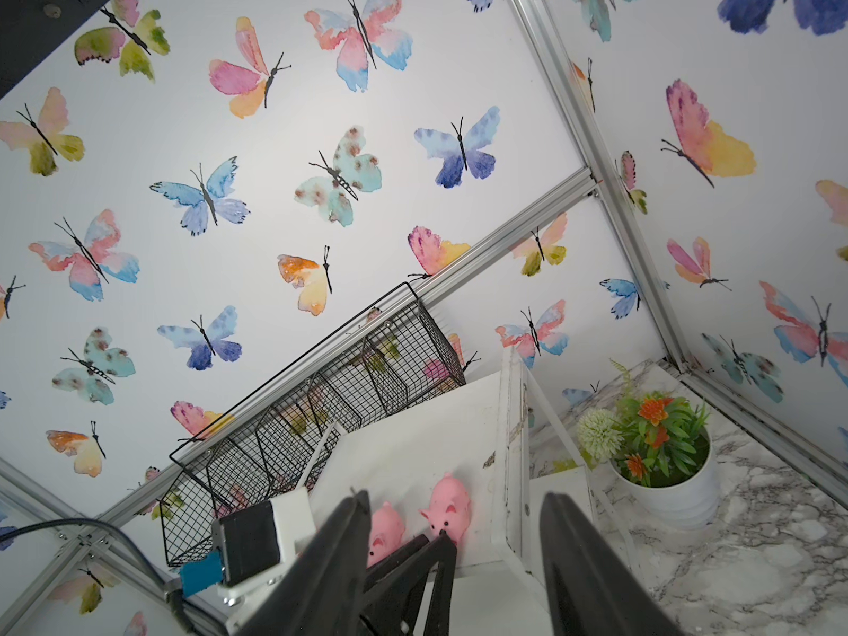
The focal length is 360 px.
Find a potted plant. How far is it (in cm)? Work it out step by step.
Position in the image: (652, 438)
Edges: (629, 490), (693, 407)
Apparent span = √((693 − 629)² + (490 − 407)²) = 105 px
Physical span ≈ 12.5 cm
Distance = focal length × physical span / apparent span = 360 × 12.5 / 105 = 42.9 cm
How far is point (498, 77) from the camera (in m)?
0.545
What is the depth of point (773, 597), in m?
0.396
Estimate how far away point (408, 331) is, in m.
0.658
